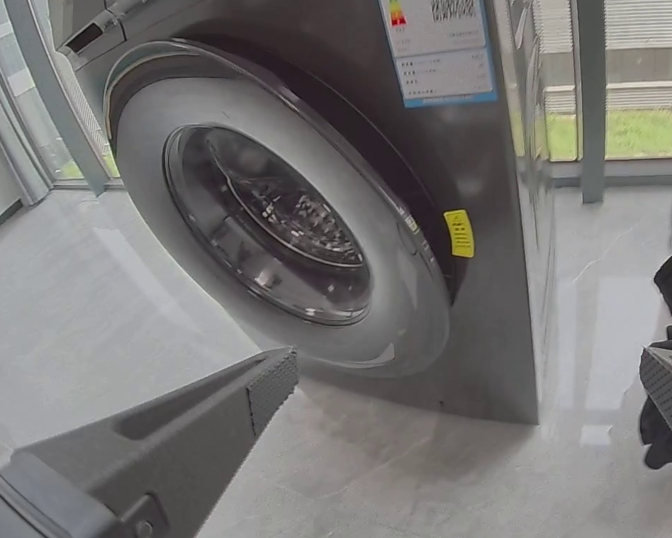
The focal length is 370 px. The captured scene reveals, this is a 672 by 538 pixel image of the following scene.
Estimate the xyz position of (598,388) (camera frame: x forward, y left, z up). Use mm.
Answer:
(566, -449, -249)

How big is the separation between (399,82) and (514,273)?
20.0cm

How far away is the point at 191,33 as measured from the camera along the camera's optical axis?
0.946 feet

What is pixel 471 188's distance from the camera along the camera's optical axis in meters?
0.264

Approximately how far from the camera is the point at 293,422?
80.7cm

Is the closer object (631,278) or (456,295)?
(456,295)

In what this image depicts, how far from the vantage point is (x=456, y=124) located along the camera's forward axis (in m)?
0.229

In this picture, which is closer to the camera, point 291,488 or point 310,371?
point 291,488

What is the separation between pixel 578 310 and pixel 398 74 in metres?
0.696

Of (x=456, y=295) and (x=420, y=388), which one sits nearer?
(x=456, y=295)

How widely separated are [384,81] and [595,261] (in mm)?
776

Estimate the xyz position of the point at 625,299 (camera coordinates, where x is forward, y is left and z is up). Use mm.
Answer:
(641, -598, -101)

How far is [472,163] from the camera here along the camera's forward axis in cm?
24.7

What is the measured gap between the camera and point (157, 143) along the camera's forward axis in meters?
0.414

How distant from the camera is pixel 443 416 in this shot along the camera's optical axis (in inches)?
26.79

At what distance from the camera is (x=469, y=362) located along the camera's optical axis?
1.560ft

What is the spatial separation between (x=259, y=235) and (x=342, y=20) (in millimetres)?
433

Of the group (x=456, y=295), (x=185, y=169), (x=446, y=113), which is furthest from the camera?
(x=185, y=169)

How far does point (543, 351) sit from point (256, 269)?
0.437 metres

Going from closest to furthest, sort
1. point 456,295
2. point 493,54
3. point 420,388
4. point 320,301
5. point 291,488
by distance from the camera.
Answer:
point 493,54
point 456,295
point 320,301
point 420,388
point 291,488

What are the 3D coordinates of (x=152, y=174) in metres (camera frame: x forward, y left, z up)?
(0.468, 0.242, 0.108)

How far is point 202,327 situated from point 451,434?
30.31 inches

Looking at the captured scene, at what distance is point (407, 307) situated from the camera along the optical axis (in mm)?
355
